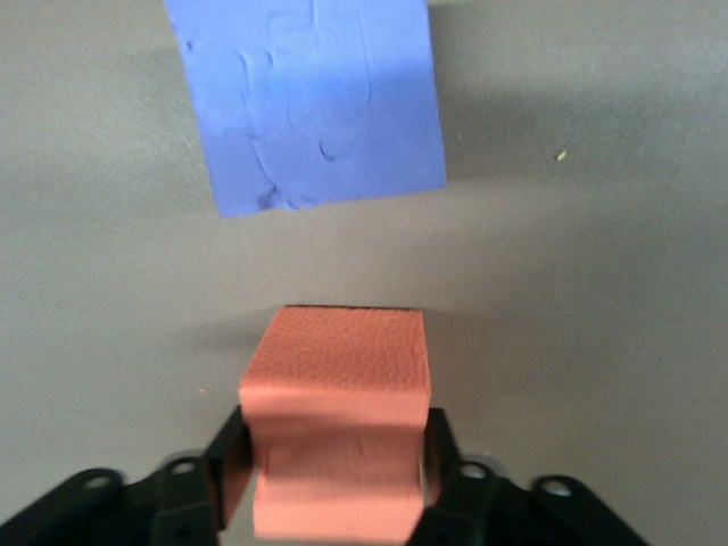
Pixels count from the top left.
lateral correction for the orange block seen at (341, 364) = Right by 0.002m.
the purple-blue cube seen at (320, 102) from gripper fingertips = 0.119m.
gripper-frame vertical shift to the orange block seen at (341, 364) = Up by 0.035m.
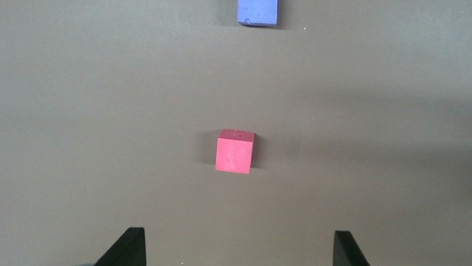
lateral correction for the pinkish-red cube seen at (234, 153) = Left by 0.034m.
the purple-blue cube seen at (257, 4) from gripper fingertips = 0.409m.
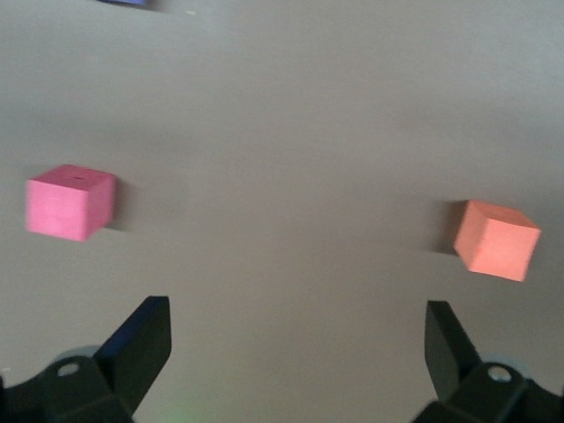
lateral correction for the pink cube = Left by 0.258m.
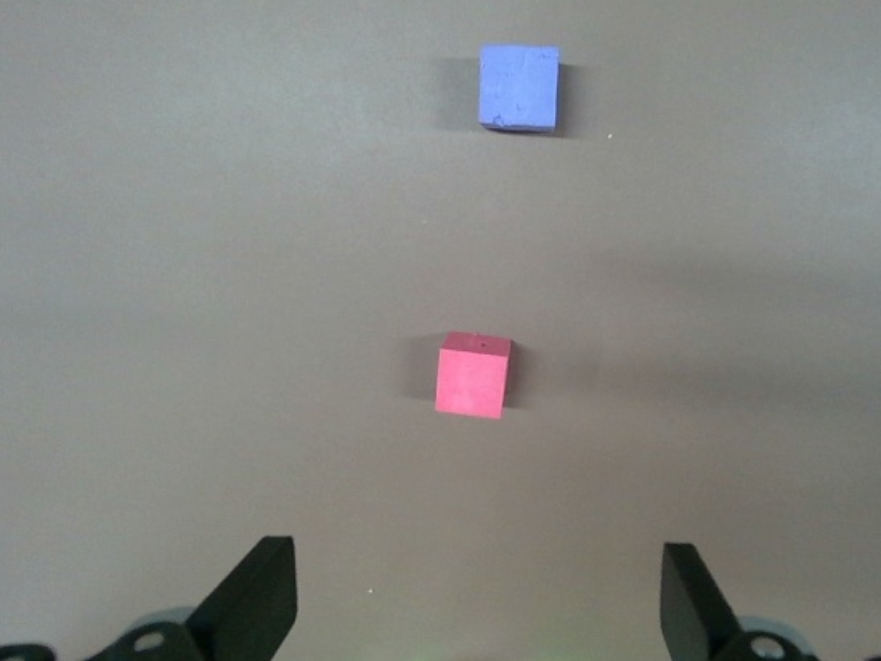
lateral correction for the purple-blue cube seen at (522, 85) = Right by 0.013m.
